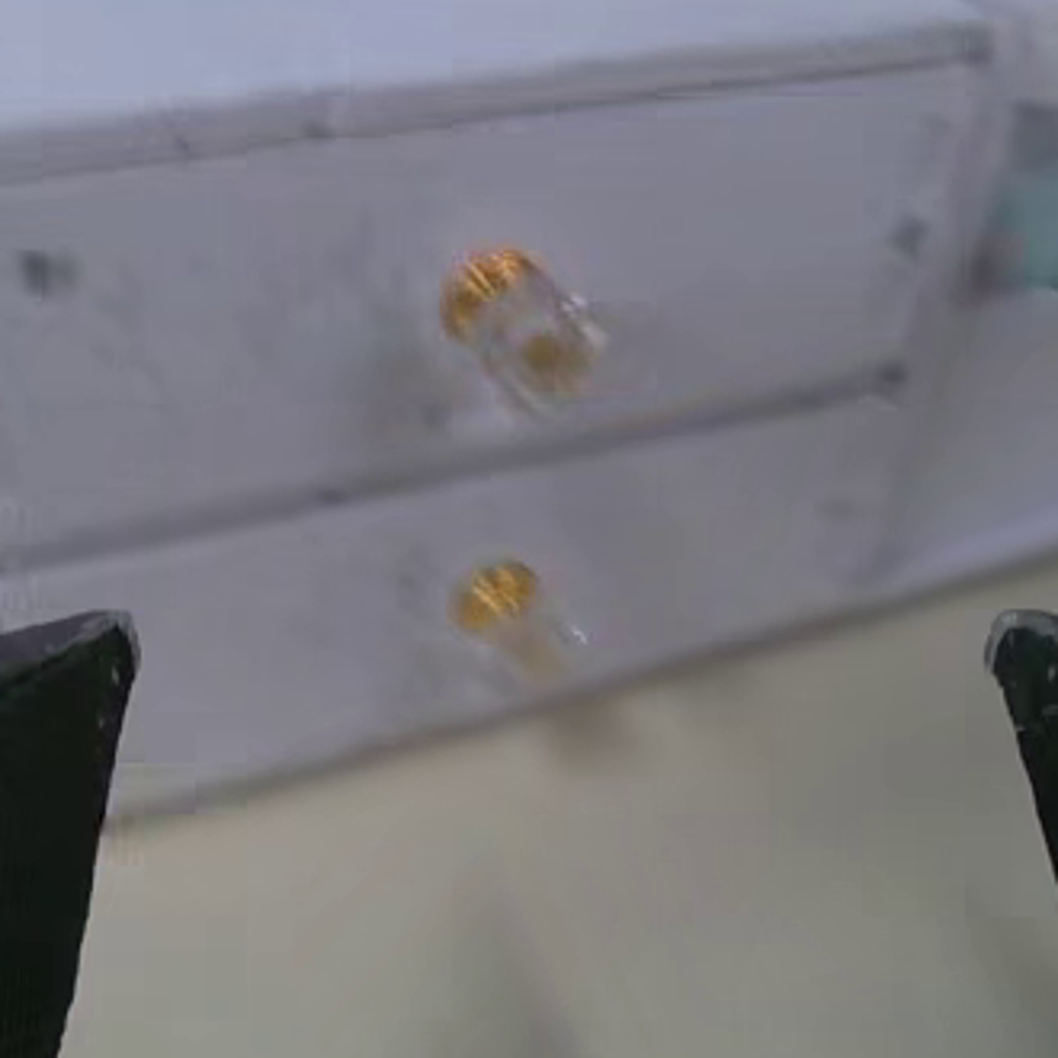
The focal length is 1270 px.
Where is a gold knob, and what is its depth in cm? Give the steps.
Pixel: (517, 319)
Edge pixels: (483, 363), (560, 282)
Size in the image = √((560 − 483)² + (363 − 282)²) = 112 px
Physical size ≈ 1.5 cm
Distance from the camera = focal length × physical size / size in the image = 1270 × 1.5 / 112 = 17.0 cm
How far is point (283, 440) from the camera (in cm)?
17.0
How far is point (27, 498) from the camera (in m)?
0.16
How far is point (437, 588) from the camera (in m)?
0.20
